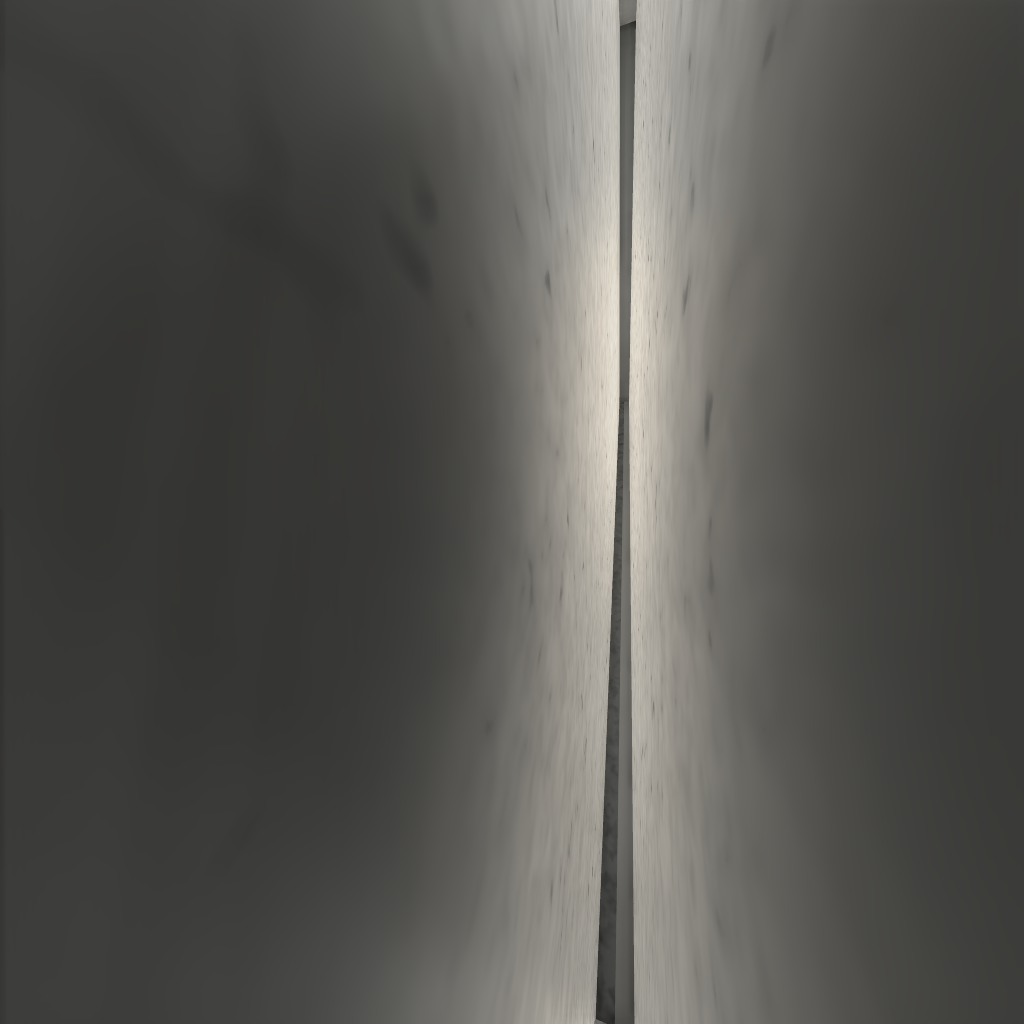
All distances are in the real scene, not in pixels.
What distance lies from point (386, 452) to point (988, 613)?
0.346 ft

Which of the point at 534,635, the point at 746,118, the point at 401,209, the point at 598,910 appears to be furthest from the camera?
the point at 598,910

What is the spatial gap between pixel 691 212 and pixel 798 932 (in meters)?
0.346

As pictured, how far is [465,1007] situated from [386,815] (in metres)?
0.130

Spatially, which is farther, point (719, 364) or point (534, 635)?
point (534, 635)

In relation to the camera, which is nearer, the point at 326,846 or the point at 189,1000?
the point at 189,1000

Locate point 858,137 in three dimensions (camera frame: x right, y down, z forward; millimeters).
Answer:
(65, -71, 68)

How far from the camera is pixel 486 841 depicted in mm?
165

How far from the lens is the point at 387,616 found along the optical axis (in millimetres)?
94

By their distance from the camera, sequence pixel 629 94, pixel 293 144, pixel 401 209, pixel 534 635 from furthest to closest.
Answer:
pixel 629 94 > pixel 534 635 > pixel 401 209 > pixel 293 144

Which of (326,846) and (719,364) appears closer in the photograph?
(326,846)

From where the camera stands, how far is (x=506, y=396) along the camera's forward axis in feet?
0.610

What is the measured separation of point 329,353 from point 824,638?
121 millimetres

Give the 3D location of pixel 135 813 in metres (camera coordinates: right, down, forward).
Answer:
(-0.048, 0.038, 0.045)

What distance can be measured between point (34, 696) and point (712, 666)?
0.679 ft

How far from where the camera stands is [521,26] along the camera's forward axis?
0.205 meters

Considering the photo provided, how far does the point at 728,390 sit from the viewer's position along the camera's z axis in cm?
15.2

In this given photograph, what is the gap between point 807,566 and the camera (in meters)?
0.085

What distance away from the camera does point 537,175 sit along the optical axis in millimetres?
245

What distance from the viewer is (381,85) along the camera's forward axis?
8.9 cm

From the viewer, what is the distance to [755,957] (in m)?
0.115

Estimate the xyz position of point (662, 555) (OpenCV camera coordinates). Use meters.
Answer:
(0.167, 0.048, 0.400)

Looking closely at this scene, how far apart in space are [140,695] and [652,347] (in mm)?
669
